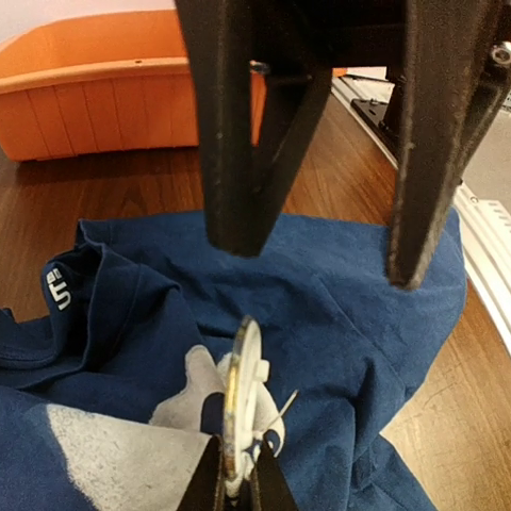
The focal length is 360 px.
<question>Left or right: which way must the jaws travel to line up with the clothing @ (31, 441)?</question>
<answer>left</answer>
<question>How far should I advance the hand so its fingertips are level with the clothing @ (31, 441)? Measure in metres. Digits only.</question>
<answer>0.006</answer>
